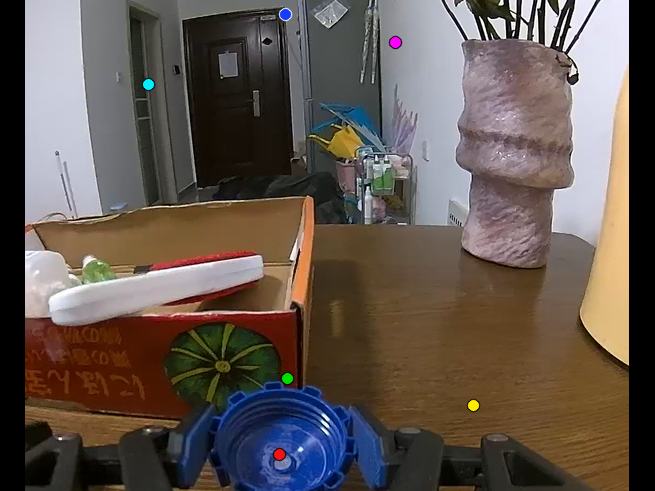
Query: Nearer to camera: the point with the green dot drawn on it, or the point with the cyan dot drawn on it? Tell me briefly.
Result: The point with the green dot drawn on it is closer.
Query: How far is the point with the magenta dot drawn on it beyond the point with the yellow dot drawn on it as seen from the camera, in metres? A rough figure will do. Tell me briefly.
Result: Looks like 1.9 m.
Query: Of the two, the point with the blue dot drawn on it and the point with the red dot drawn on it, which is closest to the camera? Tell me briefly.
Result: The point with the red dot drawn on it, by the look of it.
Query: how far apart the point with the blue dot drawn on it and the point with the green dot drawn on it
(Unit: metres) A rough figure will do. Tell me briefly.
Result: About 4.7 m apart.
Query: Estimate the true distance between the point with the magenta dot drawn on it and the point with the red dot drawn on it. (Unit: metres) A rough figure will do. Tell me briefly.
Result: approx 2.5 m
